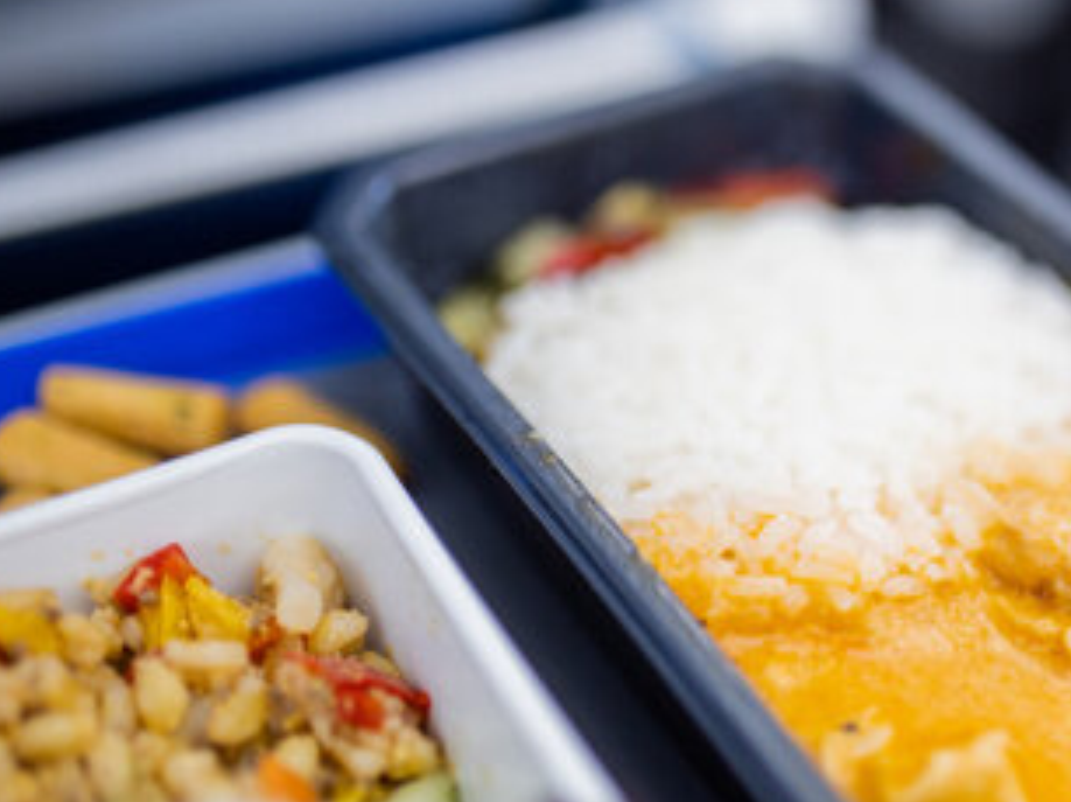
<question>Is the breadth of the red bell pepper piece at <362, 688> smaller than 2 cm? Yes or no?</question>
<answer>Yes</answer>
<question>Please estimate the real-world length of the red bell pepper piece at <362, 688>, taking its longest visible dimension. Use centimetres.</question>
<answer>1.8 cm</answer>
